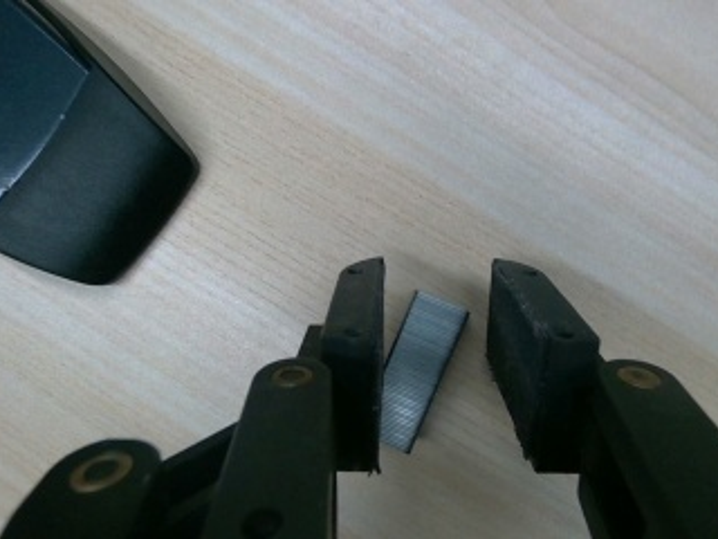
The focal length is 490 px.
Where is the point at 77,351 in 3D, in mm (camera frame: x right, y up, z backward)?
(-69, -20, -125)

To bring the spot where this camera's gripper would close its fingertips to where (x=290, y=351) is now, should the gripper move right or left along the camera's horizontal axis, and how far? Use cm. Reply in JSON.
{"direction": "left", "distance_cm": 3.4}

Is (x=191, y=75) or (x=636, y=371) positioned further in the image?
(x=191, y=75)

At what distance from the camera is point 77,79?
0.11 metres

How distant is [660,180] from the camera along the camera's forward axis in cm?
10.9

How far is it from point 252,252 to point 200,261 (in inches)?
0.51

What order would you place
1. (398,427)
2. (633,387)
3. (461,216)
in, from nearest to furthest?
(633,387) < (398,427) < (461,216)

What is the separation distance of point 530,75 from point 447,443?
0.294 feet

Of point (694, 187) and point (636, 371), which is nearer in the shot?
point (636, 371)

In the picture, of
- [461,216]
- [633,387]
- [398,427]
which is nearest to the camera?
[633,387]

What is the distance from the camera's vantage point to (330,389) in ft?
0.22

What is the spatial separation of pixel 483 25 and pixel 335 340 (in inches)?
3.40

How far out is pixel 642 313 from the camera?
110mm

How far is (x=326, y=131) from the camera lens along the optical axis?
118mm

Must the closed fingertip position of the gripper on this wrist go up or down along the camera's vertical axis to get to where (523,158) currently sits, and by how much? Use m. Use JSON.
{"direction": "up", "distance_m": 0.033}

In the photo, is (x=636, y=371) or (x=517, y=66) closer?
(x=636, y=371)

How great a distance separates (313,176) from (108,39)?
0.06 m

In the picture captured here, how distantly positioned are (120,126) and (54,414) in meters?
0.07

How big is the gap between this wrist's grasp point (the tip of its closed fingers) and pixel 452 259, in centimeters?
1.0

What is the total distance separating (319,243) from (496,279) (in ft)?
0.15

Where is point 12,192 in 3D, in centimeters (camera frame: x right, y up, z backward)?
(-7.5, 1.7, -11.1)

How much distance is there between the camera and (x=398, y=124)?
0.380 feet

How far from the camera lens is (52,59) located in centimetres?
10.9

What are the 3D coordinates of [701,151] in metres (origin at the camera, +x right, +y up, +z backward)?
(0.080, 0.028, -0.108)

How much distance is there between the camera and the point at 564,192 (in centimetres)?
11.1

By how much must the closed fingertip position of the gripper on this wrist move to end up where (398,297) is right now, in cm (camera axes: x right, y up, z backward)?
(-0.8, 0.0, -0.5)

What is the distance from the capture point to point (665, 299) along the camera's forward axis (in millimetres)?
109
